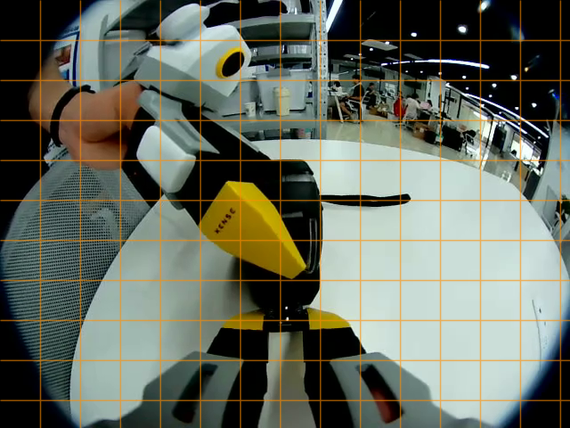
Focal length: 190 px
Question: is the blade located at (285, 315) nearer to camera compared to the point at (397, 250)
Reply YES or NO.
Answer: YES

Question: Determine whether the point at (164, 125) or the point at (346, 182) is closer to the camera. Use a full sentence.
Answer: Of the two, the point at (164, 125) and the point at (346, 182), the one nearest the camera is the point at (164, 125).

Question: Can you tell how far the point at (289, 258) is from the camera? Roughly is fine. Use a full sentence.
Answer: From the lens, the point at (289, 258) is about 8 centimeters away.

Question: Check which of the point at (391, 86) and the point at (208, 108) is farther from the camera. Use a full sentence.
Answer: Of the point at (391, 86) and the point at (208, 108), the camera is farther from the point at (391, 86).

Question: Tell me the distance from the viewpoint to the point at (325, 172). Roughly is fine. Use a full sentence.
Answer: The estimated depth of the point at (325, 172) from the camera is 29 centimeters.

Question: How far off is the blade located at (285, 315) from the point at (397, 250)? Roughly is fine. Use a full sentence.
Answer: The point at (397, 250) and the blade located at (285, 315) are 13 centimeters apart.

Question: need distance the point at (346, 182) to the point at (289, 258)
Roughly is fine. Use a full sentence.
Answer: The estimated distance from the point at (289, 258) to the point at (346, 182) is 22 centimeters.

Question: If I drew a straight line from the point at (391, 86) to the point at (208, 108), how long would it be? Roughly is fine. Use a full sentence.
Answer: The real-world distance between the point at (391, 86) and the point at (208, 108) is approximately 650 centimeters.

